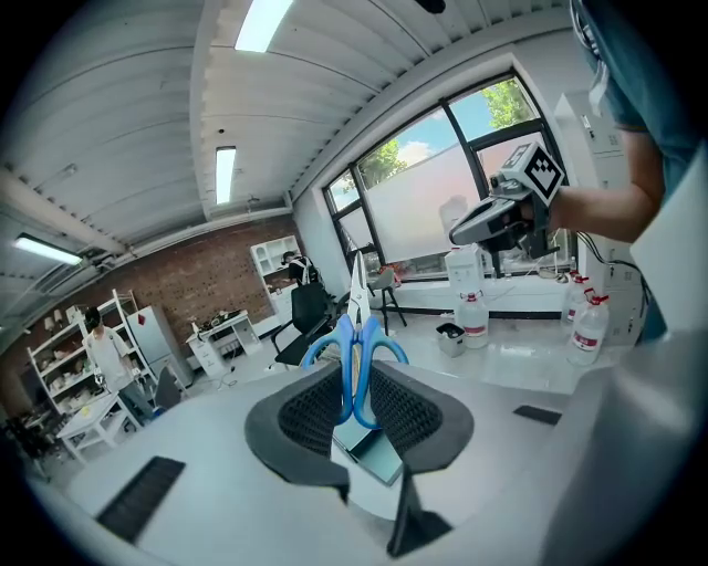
Query: Tell me how far into the scene the surface at (433,306) sits, measured from the camera. Reply in plain English.
Result: That's 2.40 m.
Query: Tell me how far into the scene the surface at (409,185) sits, measured from the camera. Reply in plain English.
Result: That's 2.34 m.
Query: Tell me how far into the scene the surface at (462,342) sits, measured from the camera. Reply in plain English.
Result: That's 1.41 m.
Query: Tell me how far into the scene the surface at (376,283) sits, measured from the camera. Reply in plain English.
Result: That's 2.60 m.
Query: Tell me how far into the scene the surface at (381,153) sits, measured from the camera. Reply in plain English.
Result: That's 2.41 m.
Query: Tell me how far into the scene the surface at (294,195) sits, measured from the camera. Reply in plain English.
Result: That's 3.75 m.
